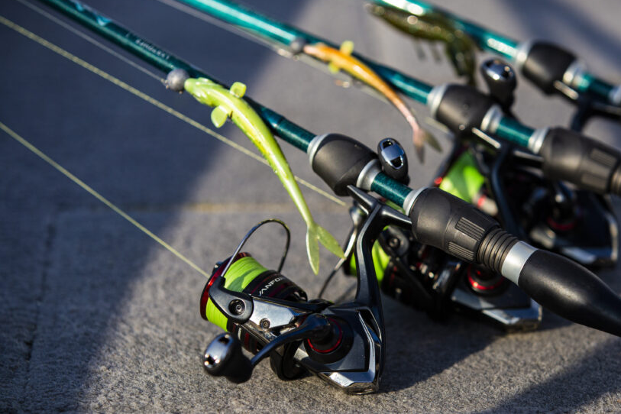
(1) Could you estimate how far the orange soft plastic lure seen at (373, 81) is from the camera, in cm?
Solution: 70.1 cm
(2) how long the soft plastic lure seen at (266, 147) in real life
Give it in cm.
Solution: 13.1 cm
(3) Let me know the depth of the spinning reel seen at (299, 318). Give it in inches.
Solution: 21.7 in
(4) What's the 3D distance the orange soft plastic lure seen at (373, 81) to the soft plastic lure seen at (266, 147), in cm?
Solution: 11.9 cm
